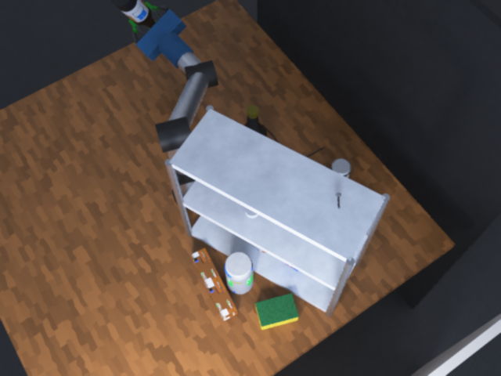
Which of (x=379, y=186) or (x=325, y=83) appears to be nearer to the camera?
(x=379, y=186)

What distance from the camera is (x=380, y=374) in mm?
2334

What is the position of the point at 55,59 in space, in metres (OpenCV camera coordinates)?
(-1.057, -0.692, 3.093)

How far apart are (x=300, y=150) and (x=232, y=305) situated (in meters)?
0.53

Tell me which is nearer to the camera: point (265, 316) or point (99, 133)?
point (265, 316)

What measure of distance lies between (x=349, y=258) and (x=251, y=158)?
303 millimetres

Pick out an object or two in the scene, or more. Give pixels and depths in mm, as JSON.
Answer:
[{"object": "bottle", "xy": [136, 12], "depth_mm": 1583}, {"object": "box", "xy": [214, 283], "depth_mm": 1512}]

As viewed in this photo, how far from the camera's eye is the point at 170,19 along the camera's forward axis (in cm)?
159.4

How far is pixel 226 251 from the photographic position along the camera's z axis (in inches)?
62.13

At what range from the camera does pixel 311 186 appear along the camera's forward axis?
1216 millimetres

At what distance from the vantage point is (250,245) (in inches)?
62.37

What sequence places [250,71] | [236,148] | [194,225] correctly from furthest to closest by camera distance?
1. [250,71]
2. [194,225]
3. [236,148]

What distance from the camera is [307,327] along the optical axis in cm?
149.7

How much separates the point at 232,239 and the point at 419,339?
1208 mm

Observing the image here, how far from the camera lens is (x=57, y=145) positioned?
175.8 centimetres

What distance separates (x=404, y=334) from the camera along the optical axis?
7.894ft

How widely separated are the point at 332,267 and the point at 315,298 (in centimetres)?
20.2

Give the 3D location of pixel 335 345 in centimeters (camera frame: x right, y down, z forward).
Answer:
(35.5, 65.9, 238.9)
